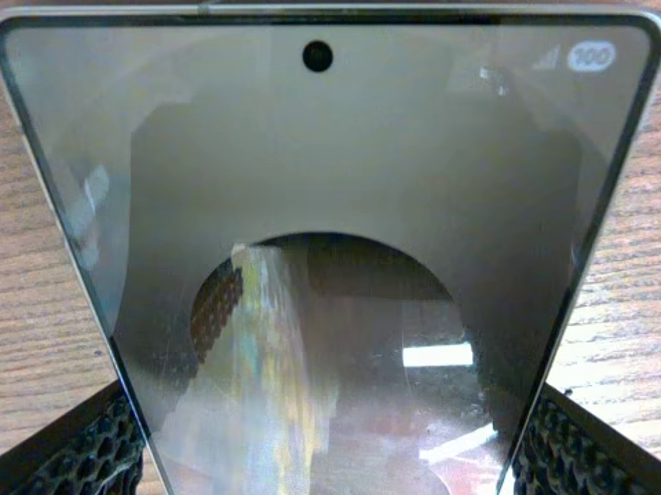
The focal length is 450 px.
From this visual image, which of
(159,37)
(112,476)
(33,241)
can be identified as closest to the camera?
(159,37)

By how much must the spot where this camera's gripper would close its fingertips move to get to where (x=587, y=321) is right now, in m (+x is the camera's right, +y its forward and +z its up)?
(0.068, 0.022, 0.014)

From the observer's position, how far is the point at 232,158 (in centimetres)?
6.8

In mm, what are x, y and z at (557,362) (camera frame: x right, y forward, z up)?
(62, 122, -32)

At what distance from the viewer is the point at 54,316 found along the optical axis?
0.12m

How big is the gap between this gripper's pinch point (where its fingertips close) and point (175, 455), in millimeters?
35

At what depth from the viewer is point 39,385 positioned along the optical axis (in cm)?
12.7

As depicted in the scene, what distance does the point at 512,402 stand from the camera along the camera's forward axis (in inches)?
3.51

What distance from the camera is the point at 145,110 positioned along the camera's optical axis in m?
0.07

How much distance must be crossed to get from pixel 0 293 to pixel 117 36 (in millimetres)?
87

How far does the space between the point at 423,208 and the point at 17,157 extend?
9.2 cm

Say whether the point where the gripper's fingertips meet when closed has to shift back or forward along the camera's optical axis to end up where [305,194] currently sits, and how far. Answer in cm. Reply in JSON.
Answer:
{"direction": "back", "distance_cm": 2.5}

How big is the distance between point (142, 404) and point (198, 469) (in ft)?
0.07

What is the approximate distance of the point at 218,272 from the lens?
7.8 centimetres

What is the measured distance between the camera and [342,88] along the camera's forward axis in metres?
0.06

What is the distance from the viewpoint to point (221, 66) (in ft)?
0.20

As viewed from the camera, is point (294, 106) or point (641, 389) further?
point (641, 389)

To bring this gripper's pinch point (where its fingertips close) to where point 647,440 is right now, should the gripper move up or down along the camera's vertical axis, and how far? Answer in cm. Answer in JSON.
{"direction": "down", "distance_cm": 2.5}

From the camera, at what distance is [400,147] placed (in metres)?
0.07

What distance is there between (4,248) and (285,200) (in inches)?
3.27

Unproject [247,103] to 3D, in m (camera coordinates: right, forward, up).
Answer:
(-0.012, 0.064, 0.021)

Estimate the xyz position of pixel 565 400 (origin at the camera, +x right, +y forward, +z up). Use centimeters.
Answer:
(4.3, 8.1, -2.8)

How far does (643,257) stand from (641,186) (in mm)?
19

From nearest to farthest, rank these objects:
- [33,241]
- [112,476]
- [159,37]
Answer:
[159,37] < [112,476] < [33,241]

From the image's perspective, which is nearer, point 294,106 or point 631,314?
point 294,106
